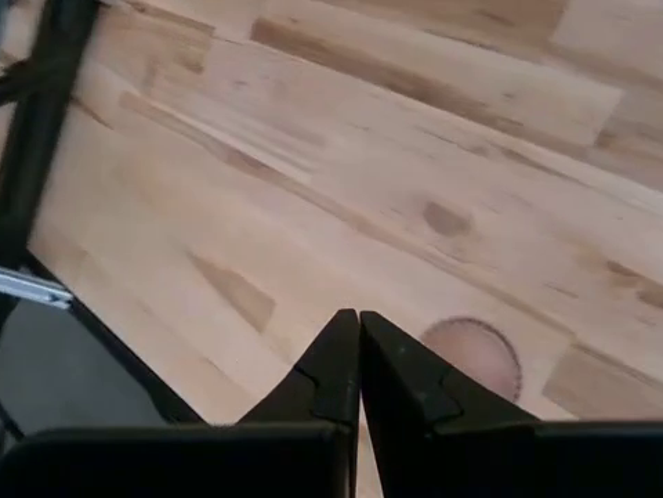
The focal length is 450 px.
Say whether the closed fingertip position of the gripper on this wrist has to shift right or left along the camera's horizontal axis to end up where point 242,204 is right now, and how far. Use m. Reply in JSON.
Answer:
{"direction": "left", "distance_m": 0.084}

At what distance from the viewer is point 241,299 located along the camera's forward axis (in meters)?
0.381

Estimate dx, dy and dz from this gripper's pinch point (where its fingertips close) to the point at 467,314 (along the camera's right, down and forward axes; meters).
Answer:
(0.080, 0.024, 0.184)

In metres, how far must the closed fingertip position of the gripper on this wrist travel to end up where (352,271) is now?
0.223

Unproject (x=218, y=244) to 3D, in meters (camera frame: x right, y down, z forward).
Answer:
(-0.099, -0.004, 0.394)

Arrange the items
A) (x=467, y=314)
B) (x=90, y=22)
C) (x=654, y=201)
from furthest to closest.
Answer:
1. (x=90, y=22)
2. (x=467, y=314)
3. (x=654, y=201)

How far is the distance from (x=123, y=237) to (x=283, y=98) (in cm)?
22.5

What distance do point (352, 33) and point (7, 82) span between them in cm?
38.2

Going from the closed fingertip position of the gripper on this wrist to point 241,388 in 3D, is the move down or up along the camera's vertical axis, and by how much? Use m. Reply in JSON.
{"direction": "down", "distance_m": 0.099}

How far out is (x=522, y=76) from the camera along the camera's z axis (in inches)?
11.05

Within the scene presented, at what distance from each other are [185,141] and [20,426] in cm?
218.5

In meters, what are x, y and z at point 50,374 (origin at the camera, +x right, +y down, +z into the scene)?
(-1.139, 0.506, 1.776)

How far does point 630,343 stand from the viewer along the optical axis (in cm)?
25.3

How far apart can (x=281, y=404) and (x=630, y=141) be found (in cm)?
27.3

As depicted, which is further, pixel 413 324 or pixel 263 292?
pixel 263 292

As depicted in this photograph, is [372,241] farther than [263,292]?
No

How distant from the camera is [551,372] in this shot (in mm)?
271

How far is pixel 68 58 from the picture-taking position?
486 mm

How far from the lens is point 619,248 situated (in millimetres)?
256

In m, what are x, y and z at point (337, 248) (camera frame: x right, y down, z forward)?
(0.005, -0.001, 0.339)

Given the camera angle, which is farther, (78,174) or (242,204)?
(78,174)

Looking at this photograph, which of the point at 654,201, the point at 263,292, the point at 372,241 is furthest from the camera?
the point at 263,292

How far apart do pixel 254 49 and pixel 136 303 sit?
0.267 metres

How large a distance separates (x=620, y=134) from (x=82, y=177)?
49.9 cm

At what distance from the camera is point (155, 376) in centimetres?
42.9

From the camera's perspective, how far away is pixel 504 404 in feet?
0.201

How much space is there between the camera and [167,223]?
1.392 ft
